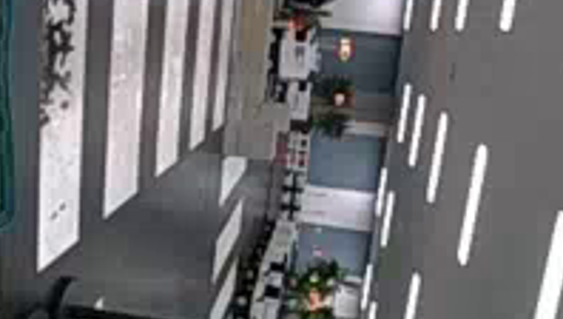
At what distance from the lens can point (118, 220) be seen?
11.391 ft

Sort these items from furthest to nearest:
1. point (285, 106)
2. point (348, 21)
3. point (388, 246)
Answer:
point (348, 21) → point (388, 246) → point (285, 106)

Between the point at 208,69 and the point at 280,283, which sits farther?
the point at 280,283

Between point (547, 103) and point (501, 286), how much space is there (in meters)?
1.538

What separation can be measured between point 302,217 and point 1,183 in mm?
14025

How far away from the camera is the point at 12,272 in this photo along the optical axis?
227.7 centimetres

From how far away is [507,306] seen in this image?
16.430 feet

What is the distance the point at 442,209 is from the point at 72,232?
6013mm

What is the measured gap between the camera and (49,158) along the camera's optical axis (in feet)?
8.116

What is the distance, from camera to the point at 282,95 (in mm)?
9822

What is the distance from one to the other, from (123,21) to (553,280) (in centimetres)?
316.3

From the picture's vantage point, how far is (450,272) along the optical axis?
709.5cm

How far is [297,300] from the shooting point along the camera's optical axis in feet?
36.100

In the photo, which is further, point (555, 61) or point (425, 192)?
point (425, 192)

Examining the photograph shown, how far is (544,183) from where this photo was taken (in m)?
4.608

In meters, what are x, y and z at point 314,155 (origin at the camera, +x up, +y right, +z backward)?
(0.100, 0.711, -14.212)

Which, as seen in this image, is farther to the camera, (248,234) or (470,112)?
(248,234)

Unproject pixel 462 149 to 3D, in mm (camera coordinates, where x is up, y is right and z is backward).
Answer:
(118, 2101, -7445)

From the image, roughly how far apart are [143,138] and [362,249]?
36.263ft

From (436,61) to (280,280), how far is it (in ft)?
14.007

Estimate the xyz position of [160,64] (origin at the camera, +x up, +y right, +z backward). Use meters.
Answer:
(0.609, -0.776, -3.891)

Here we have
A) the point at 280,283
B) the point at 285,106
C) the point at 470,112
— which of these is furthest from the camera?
the point at 280,283

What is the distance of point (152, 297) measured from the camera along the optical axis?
444.4 centimetres
